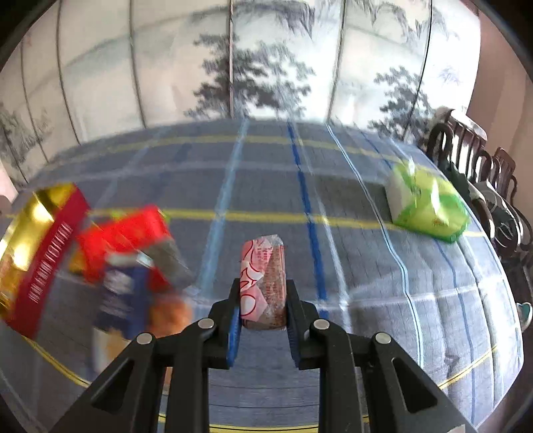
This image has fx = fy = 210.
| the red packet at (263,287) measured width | 2 centimetres |
